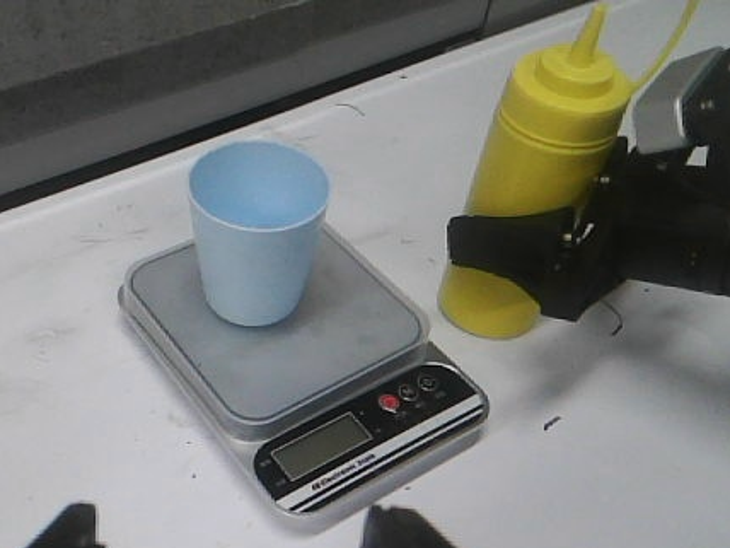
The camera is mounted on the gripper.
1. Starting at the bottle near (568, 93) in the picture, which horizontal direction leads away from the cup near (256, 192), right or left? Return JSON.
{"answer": "right"}
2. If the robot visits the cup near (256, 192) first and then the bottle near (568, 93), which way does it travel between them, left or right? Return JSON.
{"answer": "right"}
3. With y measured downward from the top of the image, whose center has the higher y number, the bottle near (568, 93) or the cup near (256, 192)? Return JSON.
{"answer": "the cup"}
